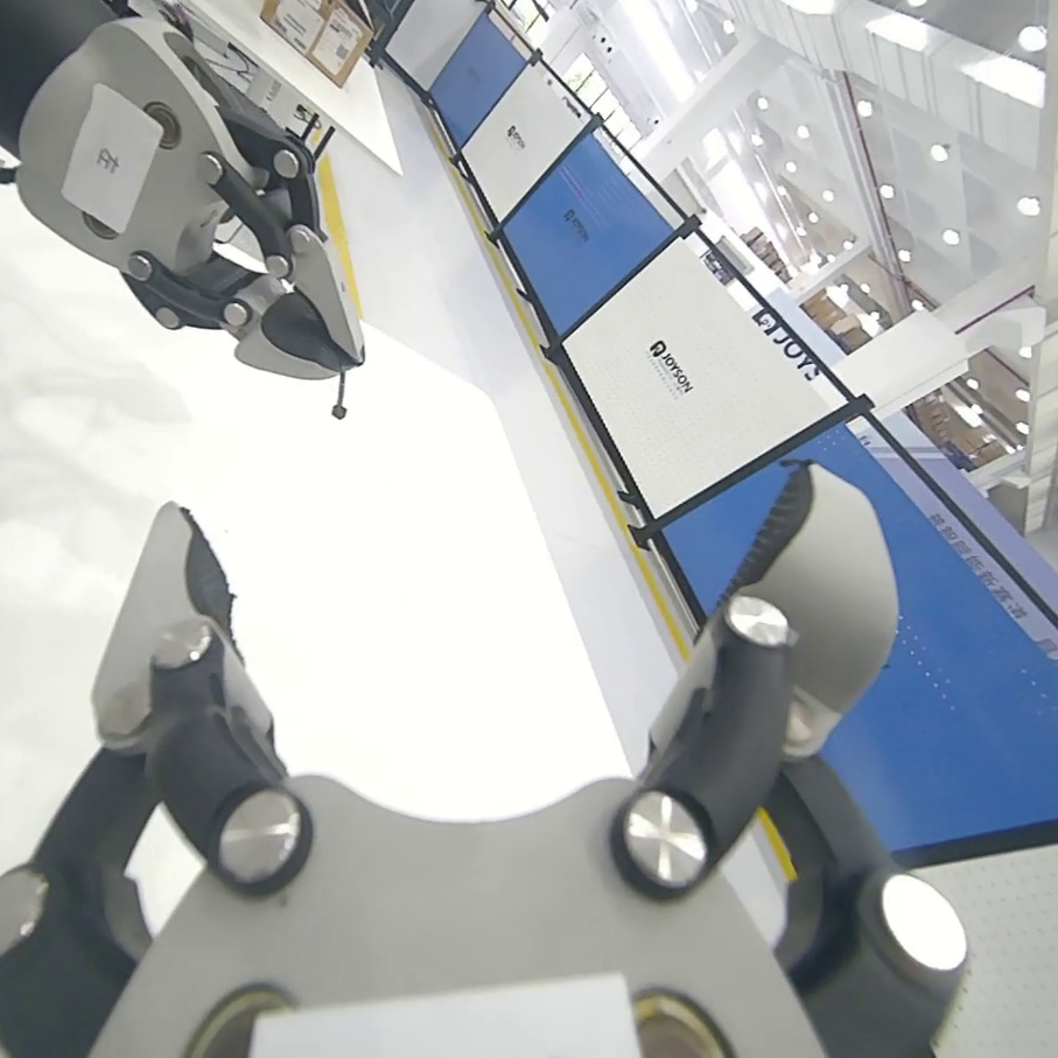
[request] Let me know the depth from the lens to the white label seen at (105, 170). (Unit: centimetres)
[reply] 16.3 centimetres
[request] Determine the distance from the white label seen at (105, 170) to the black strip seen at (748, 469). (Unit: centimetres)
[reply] 203.4 centimetres
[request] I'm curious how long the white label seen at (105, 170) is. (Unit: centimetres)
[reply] 3.7 centimetres
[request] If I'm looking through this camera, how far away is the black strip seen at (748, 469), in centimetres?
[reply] 192.3 centimetres
